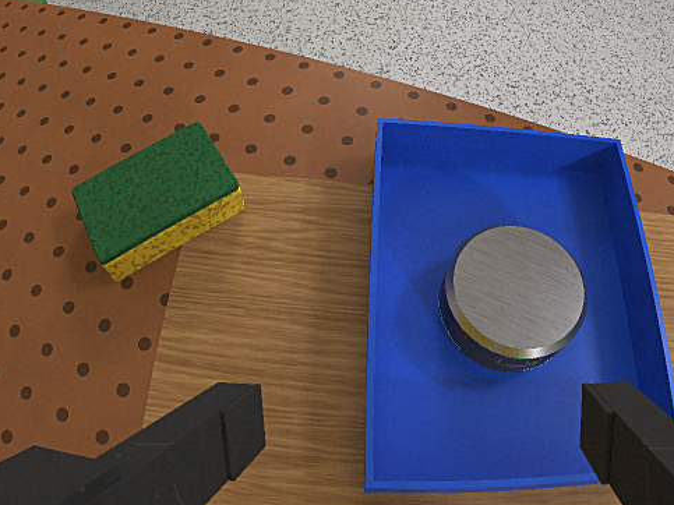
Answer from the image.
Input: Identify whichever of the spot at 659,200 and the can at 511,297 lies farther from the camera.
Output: the spot at 659,200
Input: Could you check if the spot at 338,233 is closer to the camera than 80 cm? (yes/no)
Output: yes
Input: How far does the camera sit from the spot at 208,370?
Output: 31.2 cm
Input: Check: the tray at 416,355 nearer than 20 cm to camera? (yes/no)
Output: no
